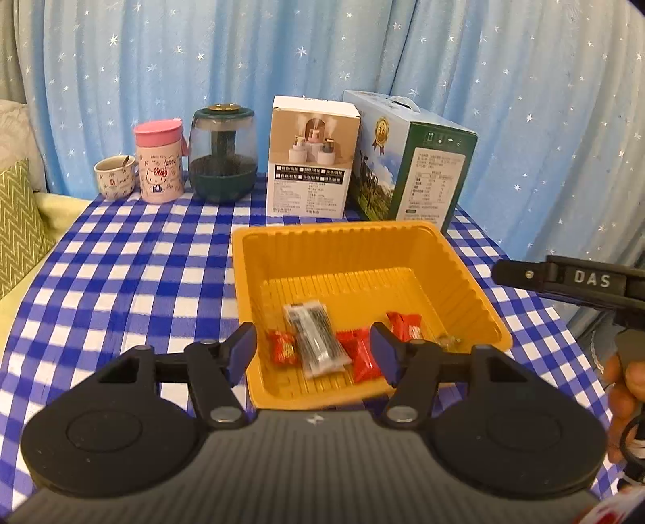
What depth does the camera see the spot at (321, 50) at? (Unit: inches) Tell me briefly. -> I'd estimate 23.3 inches.
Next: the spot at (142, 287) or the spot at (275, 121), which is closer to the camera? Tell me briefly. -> The spot at (142, 287) is closest.
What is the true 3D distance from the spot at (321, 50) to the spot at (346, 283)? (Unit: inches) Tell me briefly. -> My estimate is 22.0 inches.
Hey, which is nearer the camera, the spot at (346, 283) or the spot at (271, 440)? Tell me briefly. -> Pretty sure it's the spot at (271, 440).
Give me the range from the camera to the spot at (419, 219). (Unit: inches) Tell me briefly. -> I'd say 17.7 inches.
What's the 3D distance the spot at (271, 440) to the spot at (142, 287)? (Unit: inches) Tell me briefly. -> Somewhere around 13.7 inches.
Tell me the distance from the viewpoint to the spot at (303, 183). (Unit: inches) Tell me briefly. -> It's about 18.7 inches away.
